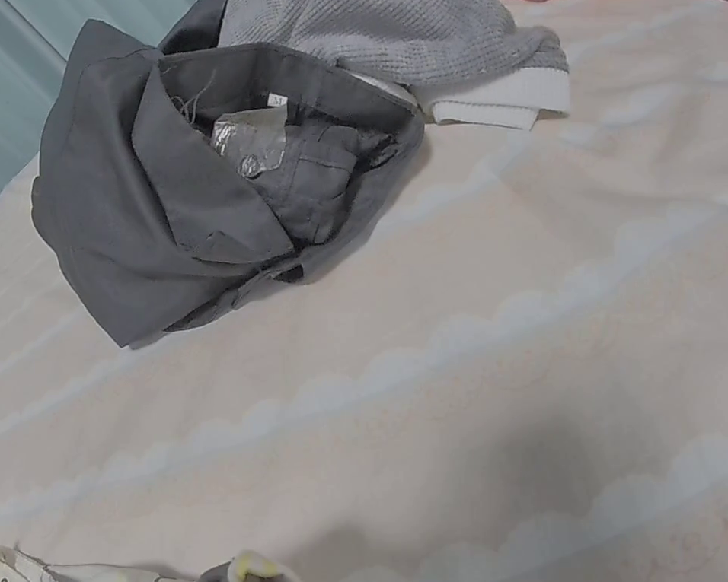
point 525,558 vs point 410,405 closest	Point 525,558
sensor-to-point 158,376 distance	19.0cm
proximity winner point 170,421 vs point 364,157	Point 170,421
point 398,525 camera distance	12.0cm
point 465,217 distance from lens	19.1cm
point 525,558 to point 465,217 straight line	14.0cm
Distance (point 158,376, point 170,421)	3.3cm
